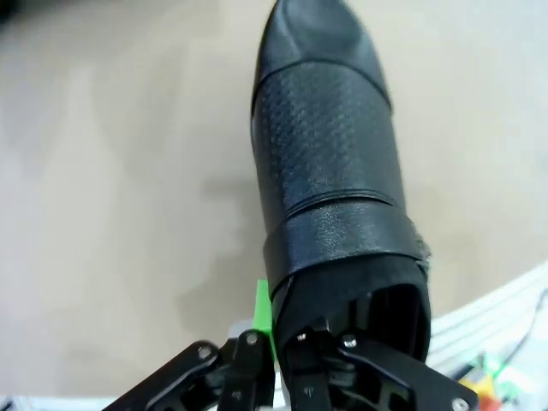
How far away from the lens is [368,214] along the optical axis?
0.109 meters

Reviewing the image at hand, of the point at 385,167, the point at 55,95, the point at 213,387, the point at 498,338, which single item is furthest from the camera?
the point at 498,338

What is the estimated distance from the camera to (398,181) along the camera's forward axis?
13.4 cm

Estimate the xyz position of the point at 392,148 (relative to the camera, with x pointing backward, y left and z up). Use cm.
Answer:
(-13.8, -5.5, 2.9)

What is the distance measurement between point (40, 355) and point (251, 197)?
0.247 m

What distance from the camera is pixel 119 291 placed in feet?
0.717

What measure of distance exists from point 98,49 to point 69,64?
2.9cm

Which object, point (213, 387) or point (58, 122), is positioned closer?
point (213, 387)

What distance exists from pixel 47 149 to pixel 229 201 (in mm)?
163

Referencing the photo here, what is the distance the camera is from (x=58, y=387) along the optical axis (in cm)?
20.8

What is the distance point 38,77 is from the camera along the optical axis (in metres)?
0.200

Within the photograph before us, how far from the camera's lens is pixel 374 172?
0.400ft

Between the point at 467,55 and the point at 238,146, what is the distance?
0.264 metres

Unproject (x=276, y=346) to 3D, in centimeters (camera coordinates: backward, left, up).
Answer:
(-10.3, -0.1, -4.8)

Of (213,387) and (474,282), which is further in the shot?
(474,282)

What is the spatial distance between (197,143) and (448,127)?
0.225m

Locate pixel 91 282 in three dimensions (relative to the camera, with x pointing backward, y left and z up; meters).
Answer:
(-0.215, 0.148, -0.058)

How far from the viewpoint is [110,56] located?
21.1 cm

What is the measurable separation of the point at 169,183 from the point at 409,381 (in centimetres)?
20.1

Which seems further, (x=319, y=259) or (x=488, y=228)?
(x=488, y=228)

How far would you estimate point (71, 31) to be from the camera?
20.3 cm

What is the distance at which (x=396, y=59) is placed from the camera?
246 mm

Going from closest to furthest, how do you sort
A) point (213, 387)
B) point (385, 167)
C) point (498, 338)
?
point (213, 387) → point (385, 167) → point (498, 338)
